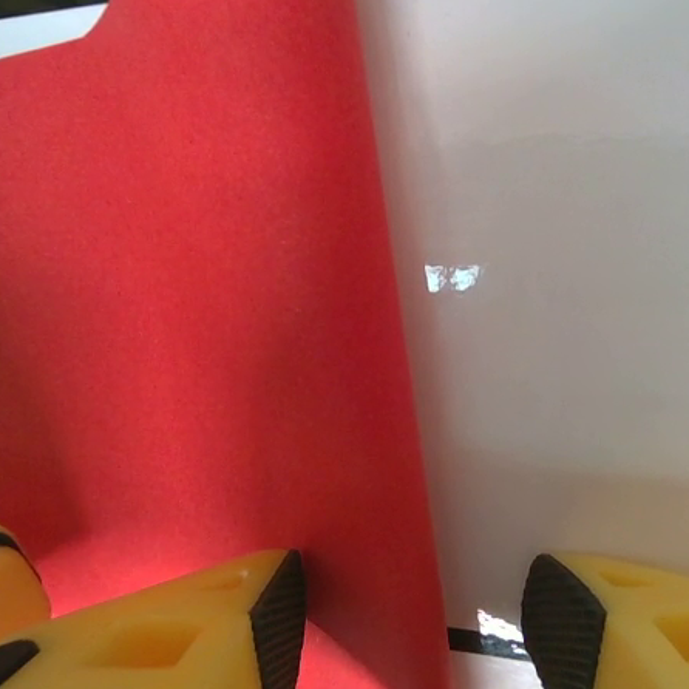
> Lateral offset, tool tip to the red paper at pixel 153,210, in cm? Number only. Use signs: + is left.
+4.1
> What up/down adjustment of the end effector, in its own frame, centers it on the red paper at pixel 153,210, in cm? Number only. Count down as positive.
-5.0
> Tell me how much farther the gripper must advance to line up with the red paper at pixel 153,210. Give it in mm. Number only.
24
